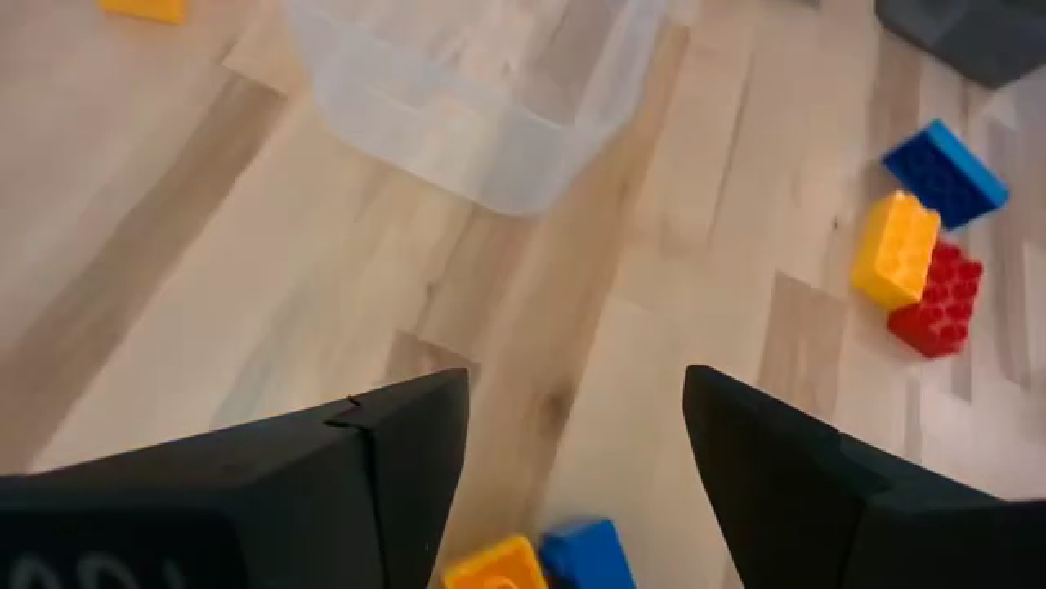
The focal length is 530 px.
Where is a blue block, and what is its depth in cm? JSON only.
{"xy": [935, 166], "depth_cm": 32.7}
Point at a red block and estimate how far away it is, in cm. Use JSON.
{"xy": [927, 324], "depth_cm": 28.8}
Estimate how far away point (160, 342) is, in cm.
20.0
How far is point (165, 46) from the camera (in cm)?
24.2
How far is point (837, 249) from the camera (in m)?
0.310
